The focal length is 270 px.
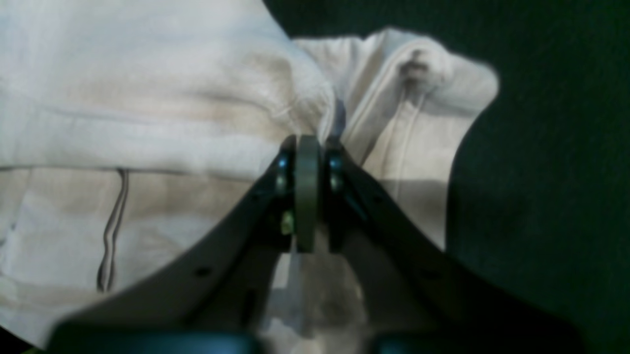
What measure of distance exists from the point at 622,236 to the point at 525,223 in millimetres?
34

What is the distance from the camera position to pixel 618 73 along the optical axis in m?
0.09

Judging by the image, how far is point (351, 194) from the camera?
3.33 inches

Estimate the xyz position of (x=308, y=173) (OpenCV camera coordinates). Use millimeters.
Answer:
(-2, -1, 91)

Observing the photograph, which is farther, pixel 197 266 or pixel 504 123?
pixel 504 123

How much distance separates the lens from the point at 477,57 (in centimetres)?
10.4

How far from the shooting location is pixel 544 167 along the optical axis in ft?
0.34

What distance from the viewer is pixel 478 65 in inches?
4.08

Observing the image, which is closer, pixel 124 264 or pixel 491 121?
pixel 491 121

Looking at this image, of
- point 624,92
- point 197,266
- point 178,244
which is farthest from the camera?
point 178,244

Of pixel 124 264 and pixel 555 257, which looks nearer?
pixel 555 257

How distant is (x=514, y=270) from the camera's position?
11.1 cm

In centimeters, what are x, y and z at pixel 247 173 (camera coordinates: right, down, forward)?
(-3.3, -0.2, 13.3)

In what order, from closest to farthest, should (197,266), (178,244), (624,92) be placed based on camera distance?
(197,266) < (624,92) < (178,244)

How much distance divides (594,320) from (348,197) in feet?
0.39

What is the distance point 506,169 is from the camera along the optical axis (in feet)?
0.35

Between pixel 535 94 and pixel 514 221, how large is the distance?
1.98 inches

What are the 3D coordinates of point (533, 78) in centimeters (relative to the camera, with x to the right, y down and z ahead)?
(8.2, -3.7, 10.1)

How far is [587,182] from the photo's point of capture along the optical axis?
10.1 centimetres

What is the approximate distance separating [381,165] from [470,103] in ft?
0.14

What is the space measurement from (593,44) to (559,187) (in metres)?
0.05

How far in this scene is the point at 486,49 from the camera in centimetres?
10.3
